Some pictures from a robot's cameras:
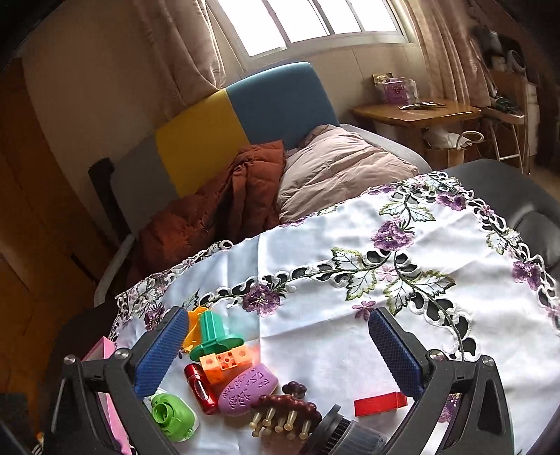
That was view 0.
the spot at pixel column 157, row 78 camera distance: 71.0 centimeters
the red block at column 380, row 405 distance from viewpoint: 12.3 centimeters
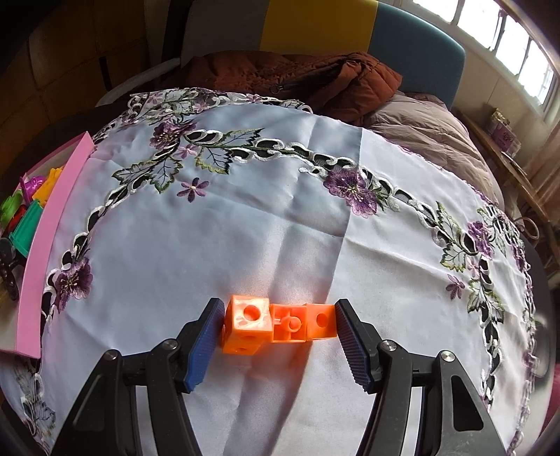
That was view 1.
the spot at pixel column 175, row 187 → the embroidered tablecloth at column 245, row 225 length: 7.8 centimeters
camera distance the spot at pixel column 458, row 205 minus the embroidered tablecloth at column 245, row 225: 5.5 centimeters
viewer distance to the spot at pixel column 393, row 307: 14.4 centimeters
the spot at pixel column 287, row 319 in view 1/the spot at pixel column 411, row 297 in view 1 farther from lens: the spot at pixel column 411, row 297 in view 1
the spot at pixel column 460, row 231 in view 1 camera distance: 19.4 centimeters
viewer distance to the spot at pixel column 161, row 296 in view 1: 12.7 centimeters
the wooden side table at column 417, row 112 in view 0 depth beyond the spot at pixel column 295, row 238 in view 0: 24.6 centimeters
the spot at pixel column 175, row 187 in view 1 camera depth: 17.3 centimeters
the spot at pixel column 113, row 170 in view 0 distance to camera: 82.7 centimeters
